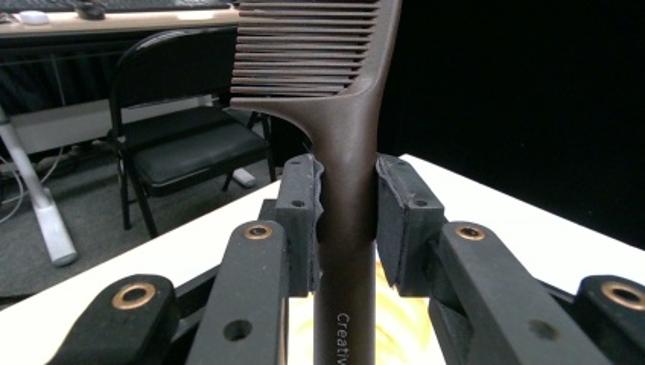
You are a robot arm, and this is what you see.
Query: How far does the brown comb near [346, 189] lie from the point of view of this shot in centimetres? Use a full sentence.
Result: The distance between the lens and the brown comb near [346, 189] is 10.0cm.
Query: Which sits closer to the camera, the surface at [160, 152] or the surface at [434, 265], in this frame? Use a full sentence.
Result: Of the surface at [160, 152] and the surface at [434, 265], the shallower in depth is the surface at [434, 265].
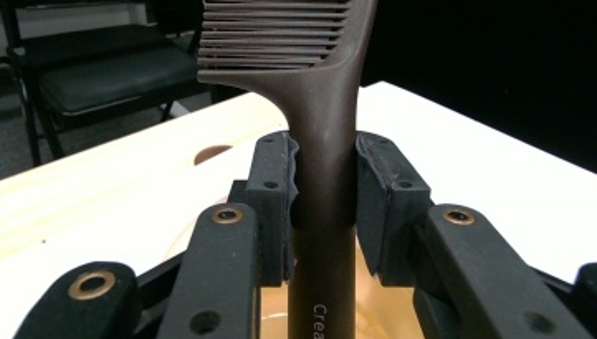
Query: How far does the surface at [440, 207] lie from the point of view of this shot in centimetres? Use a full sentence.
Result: The distance between the lens and the surface at [440, 207] is 7.7cm.
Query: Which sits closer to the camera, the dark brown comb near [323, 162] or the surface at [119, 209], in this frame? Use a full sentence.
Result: Of the dark brown comb near [323, 162] and the surface at [119, 209], the shallower in depth is the dark brown comb near [323, 162].
